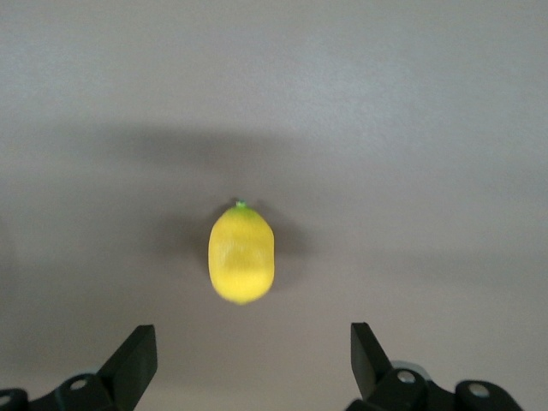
- grip width for the lemon: 5.5 centimeters
- approx. length of the lemon: 9.1 centimeters
- the lemon distance to camera: 27.0 centimeters
